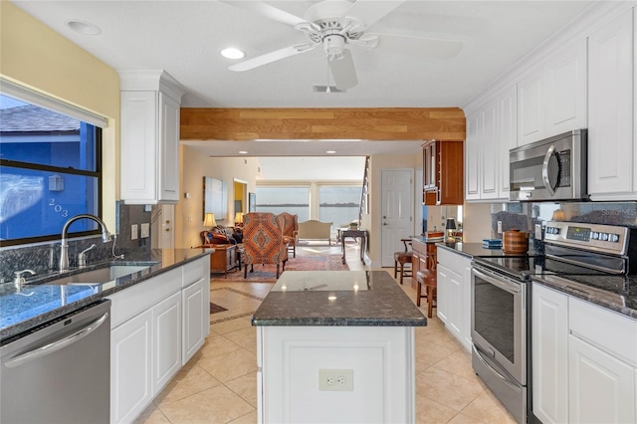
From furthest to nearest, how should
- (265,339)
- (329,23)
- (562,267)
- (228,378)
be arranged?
(228,378), (562,267), (329,23), (265,339)

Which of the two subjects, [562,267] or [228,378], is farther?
[228,378]

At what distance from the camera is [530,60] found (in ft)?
8.35

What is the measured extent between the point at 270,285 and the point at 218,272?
1205mm

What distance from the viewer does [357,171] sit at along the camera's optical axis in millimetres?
11703

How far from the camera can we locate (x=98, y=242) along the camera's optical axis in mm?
2541

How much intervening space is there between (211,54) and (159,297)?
1714 mm

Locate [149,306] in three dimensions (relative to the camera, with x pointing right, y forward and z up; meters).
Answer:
(-1.00, 2.06, -0.56)

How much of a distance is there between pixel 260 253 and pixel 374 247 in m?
2.38

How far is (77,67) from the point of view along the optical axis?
2381 mm

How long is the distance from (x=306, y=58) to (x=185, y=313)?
2.08 metres

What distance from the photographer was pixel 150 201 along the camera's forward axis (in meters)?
2.86

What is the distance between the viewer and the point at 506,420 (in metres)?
2.06

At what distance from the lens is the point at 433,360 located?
2.86 m

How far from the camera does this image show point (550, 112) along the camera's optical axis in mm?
2348

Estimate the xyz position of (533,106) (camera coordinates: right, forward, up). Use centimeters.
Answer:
(158, 256, 77)

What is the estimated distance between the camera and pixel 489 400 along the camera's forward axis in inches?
89.7

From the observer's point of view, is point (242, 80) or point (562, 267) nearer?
point (562, 267)

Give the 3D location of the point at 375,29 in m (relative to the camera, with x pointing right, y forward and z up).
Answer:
(0.35, 2.12, 1.11)

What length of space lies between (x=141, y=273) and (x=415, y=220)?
592cm

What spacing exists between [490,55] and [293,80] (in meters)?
1.54

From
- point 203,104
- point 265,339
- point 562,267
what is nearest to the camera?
point 265,339

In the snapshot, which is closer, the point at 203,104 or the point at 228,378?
the point at 228,378
